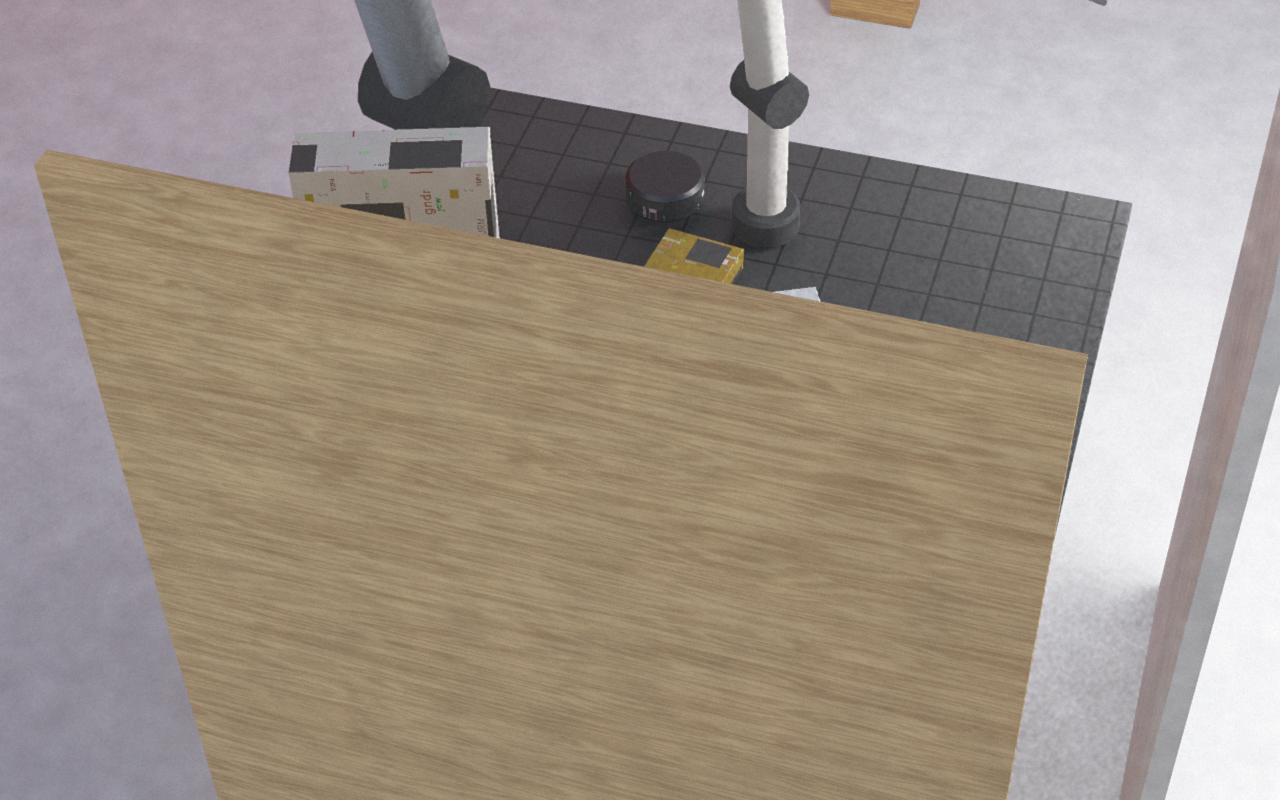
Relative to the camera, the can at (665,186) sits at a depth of two hundred twenty-eight centimetres.
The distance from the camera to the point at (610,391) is one hundred sixty-one centimetres.
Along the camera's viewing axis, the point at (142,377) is one hundred seventy-seven centimetres out.
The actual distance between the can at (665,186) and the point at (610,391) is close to seventy-one centimetres.
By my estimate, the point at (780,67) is two hundred eleven centimetres from the camera.
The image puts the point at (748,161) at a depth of two hundred twenty-one centimetres.
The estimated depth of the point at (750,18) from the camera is two hundred five centimetres.
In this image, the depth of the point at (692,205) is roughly two hundred twenty-eight centimetres.
